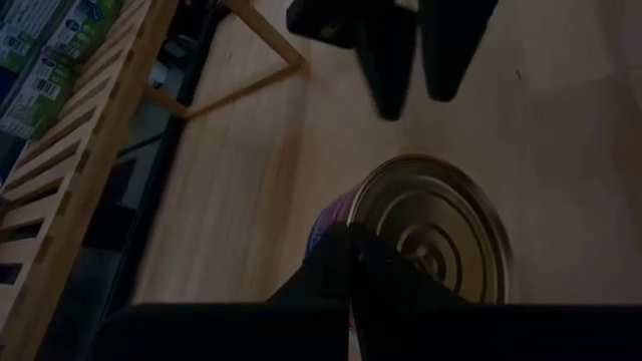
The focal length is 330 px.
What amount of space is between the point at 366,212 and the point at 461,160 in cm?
13.2

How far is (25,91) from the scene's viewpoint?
0.291m

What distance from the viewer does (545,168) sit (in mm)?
194

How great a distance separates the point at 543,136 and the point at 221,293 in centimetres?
30.7

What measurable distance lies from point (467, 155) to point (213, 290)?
0.276 metres

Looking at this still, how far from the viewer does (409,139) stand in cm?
26.1

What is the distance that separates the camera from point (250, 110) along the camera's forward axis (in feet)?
1.406

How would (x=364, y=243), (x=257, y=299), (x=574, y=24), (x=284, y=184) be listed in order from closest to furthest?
(x=364, y=243) < (x=574, y=24) < (x=257, y=299) < (x=284, y=184)

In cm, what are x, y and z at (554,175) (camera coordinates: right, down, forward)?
(13.6, -0.5, 19.0)

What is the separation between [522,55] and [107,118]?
0.289 metres

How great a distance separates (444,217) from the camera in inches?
5.59

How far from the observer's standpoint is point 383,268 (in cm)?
7.3

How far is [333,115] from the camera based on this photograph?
0.327 m

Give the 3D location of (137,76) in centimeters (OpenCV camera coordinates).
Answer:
(-13.4, -7.7, 23.2)

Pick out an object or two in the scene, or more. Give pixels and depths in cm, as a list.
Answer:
- tin (431, 230): 13.9 cm

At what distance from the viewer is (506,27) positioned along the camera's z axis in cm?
24.6

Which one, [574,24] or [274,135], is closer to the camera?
[574,24]

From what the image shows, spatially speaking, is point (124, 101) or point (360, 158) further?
point (360, 158)
